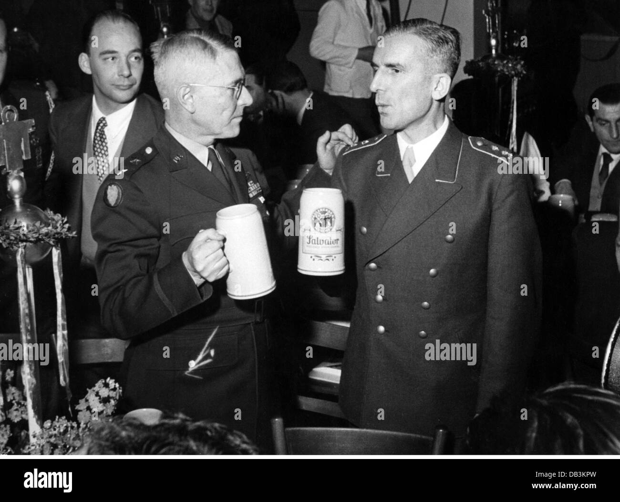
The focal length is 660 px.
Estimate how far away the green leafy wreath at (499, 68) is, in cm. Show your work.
Opposite edges: (464, 66), (526, 68)
Physical size ≈ 34.5 cm
Size in the image = √((526 − 464)² + (68 − 66)²) = 62 px
Distance = focal length × physical size ÷ size in the image = 660 × 34.5 ÷ 62 = 367.3 cm
